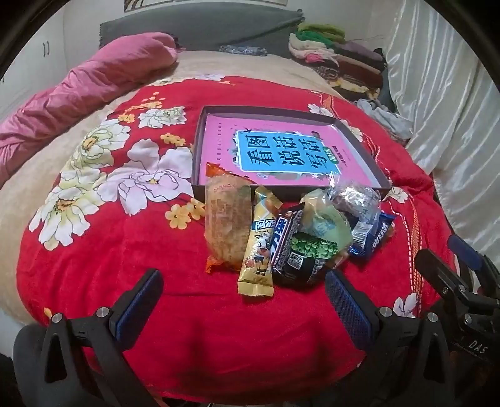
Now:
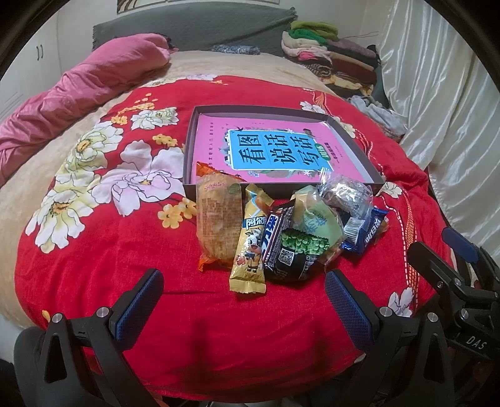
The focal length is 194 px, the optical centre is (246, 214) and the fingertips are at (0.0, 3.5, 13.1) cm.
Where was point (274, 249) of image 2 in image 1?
[283, 252]
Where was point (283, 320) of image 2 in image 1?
[290, 324]
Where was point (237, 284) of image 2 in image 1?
[245, 287]
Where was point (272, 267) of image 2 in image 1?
[280, 270]
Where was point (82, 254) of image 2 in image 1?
[86, 252]
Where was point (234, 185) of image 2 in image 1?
[244, 187]
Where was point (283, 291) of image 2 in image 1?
[291, 294]
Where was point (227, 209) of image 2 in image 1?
[237, 211]
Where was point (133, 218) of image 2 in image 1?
[140, 217]
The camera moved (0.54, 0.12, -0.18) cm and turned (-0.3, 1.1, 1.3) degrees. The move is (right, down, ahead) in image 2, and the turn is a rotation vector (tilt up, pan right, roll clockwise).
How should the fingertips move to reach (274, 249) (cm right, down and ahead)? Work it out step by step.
Match in image 1: (283, 252)
Lens distortion: small
Without the rotation = (283, 252) rotated by (0.3, -1.1, -1.3) degrees = (280, 250)
Parallax in x = 280 − 274 = 6 px, too small to triangulate
Estimated depth ≈ 18.1 cm
Right of the camera = (x − centre x) × depth ÷ focal length = (274 − 246) × 18.1 ÷ 194 = 2.6 cm
Down from the camera = (y − centre y) × depth ÷ focal length = (249 − 214) × 18.1 ÷ 194 = 3.3 cm
From the fingertips = (right, down, depth) − fingertips = (2.6, 3.3, 18.1) − (0.0, 3.5, 13.1) = (2.6, -0.2, 5.0) cm
Is that point where the fingertips would close? no
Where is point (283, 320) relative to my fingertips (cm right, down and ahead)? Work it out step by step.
Match in image 1: (290, 324)
Lens distortion: too large to triangulate
Estimated depth ≈ 16.1 cm
Right of the camera ≈ 3.5 cm
Down from the camera ≈ 10.0 cm
From the fingertips = (right, down, depth) − fingertips = (3.5, 10.0, 16.1) − (0.0, 3.5, 13.1) = (3.5, 6.5, 3.0) cm
Is that point where the fingertips would close? no
